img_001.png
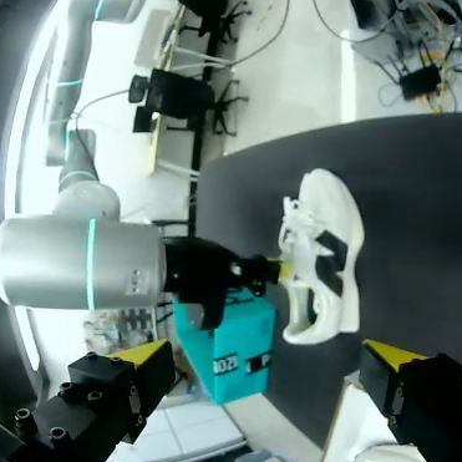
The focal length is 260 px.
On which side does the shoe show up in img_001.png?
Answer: right
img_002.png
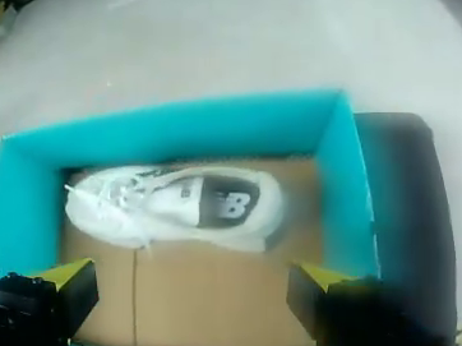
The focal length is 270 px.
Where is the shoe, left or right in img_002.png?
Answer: left
